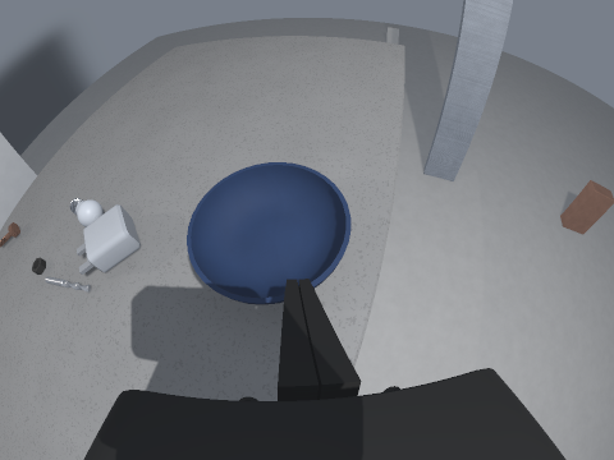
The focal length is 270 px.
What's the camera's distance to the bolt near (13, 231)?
20.3cm
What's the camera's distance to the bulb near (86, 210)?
19.0cm
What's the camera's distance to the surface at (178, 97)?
32.7cm
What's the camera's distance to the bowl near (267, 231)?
19.0cm
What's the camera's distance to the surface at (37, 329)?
15.2cm
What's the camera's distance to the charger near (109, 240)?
16.9cm
